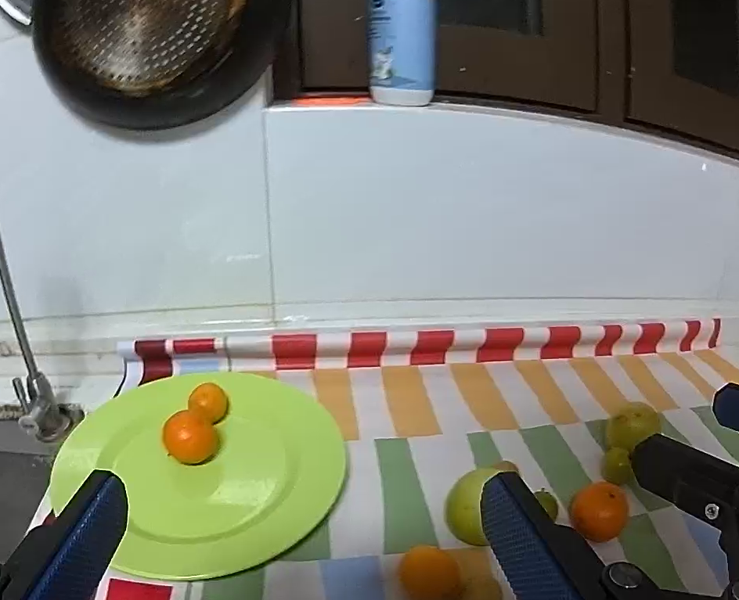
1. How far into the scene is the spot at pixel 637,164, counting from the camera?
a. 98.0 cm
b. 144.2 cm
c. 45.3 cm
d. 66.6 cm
c
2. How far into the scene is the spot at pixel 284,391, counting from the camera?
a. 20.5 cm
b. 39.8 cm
b
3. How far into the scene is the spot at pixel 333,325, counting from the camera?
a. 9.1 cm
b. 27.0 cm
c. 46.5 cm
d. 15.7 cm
c
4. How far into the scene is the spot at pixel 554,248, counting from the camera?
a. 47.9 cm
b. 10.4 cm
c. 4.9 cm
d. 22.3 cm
a
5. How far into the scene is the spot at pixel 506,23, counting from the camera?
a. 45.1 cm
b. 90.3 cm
a
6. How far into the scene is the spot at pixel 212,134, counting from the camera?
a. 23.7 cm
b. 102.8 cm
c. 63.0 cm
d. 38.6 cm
d
